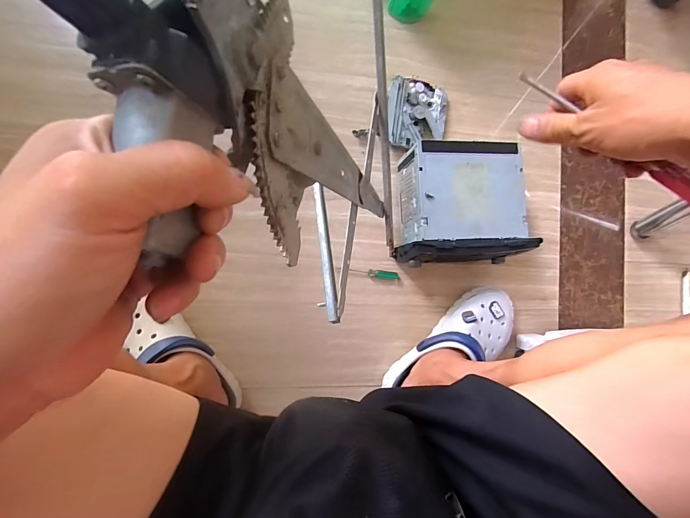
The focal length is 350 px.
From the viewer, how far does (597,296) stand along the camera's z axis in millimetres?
674

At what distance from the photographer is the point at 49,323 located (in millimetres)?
103

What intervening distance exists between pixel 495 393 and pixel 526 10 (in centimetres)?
70.9

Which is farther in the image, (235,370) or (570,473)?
(235,370)

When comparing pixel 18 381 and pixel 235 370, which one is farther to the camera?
pixel 235 370

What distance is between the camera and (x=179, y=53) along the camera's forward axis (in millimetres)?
142

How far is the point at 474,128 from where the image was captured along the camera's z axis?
650mm

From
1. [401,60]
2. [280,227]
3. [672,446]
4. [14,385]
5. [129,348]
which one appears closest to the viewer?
[14,385]

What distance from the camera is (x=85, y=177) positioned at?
3.89 inches

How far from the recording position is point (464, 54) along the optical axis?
65.8 cm

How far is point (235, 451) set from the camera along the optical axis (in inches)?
13.05

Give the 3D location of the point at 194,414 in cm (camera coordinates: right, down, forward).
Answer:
(-13.3, 13.7, 31.3)

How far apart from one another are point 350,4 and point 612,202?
61.3 cm

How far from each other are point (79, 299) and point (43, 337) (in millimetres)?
15

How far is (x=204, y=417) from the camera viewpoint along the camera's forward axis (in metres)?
0.327

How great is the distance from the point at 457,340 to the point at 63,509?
48.5 cm

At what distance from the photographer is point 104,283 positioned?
0.112m

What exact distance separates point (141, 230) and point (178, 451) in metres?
0.236

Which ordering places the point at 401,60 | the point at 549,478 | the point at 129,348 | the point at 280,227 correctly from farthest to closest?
the point at 401,60
the point at 129,348
the point at 549,478
the point at 280,227

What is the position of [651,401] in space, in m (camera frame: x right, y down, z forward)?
(0.239, 0.110, 0.275)

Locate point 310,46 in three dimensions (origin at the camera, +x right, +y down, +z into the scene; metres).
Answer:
(-0.061, -0.373, 0.620)

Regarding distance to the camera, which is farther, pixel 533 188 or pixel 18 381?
pixel 533 188

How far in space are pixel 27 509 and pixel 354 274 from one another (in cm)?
47.2
